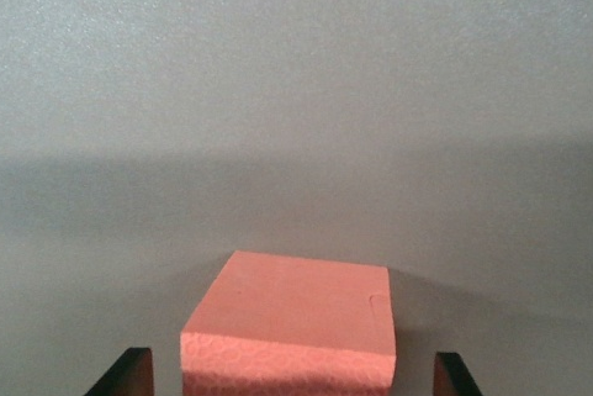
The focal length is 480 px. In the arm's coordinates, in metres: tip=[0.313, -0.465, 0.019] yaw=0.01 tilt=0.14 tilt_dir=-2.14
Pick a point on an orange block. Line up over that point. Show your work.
Orange block: at (291, 350)
Spot straight below the gripper: (294, 376)
Offset right in the image ≈ 0.004 m
Offset up in the image ≈ 0.027 m
Image right, in the arm's axes = (cos(yaw), sin(yaw)) = (cos(0.01), sin(0.01)) = (1.000, 0.010)
Image up, in the arm's axes = (-sin(yaw), cos(yaw)) = (-0.010, 1.000)
Move = offset right × image right + offset up × image up = 0.004 × (1.000, 0.010) + 0.027 × (-0.010, 1.000) = (0.004, 0.027) m
New position = tip + move = (0.313, -0.465) + (0.004, 0.027) = (0.317, -0.438) m
Distance to move = √(0.004² + 0.027²) = 0.027 m
Lined up already (within 0.02 m)? 0.027 ≥ 0.02, so no
